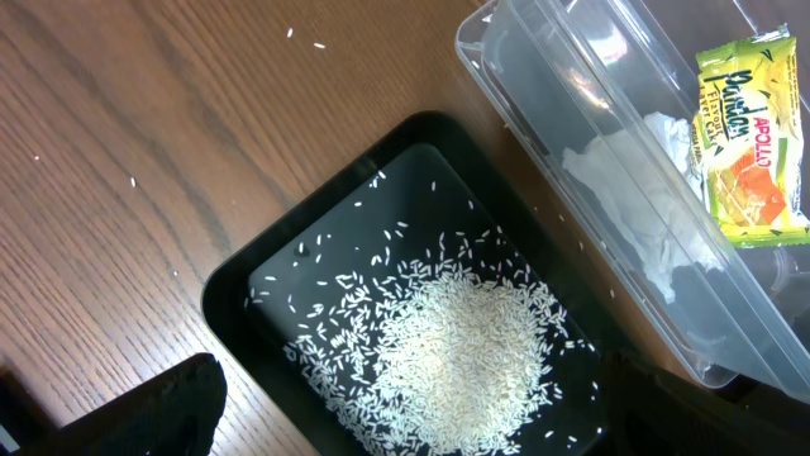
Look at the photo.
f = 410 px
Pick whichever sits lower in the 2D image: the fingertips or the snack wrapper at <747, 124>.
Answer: the fingertips
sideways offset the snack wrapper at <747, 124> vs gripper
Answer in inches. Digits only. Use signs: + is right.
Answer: +8.4
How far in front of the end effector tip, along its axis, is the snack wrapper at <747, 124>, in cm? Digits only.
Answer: 18.7
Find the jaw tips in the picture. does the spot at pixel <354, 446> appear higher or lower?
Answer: lower
